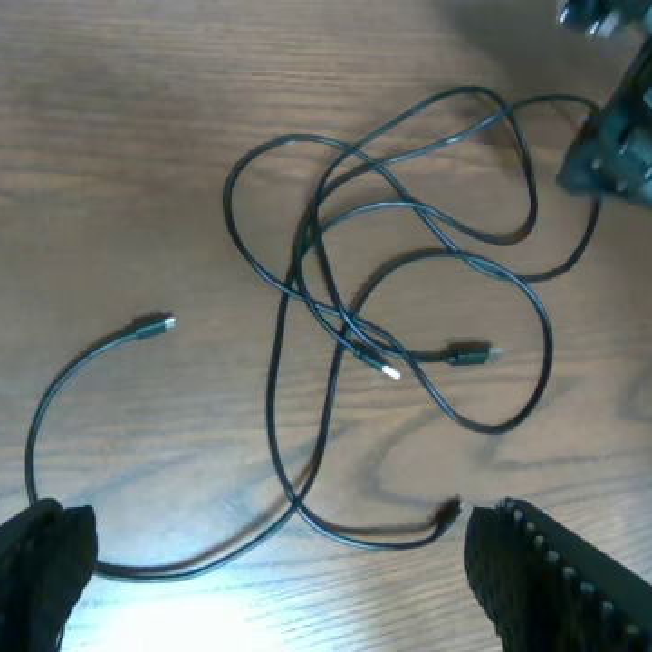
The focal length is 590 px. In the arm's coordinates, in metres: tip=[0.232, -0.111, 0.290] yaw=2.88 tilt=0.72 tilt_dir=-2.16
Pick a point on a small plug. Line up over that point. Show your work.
Small plug: pixel (468, 354)
Going straight down, the gripper lands at: (154, 475)
Gap right in the picture: about 0.226 m
Gap up in the picture: about 0.089 m
Picture right, in the arm's axes = (cos(yaw), sin(yaw)) = (cos(2.88), sin(2.88)) = (-0.966, 0.259)
Picture up, in the arm's axes = (-sin(yaw), cos(yaw)) = (-0.259, -0.966)
Move = gap right * picture right + gap up * picture up = 0.226 * (-0.966, 0.259) + 0.089 * (-0.259, -0.966) = (-0.241, -0.027) m
Goal = tip + move = (0.232, -0.111) + (-0.241, -0.027) = (-0.009, -0.138) m
Length of the move = sqrt((-0.241)^2 + (-0.027)^2) = 0.243 m
Lined up before the move (within 0.02 m)? 0.243 >= 0.02, so no
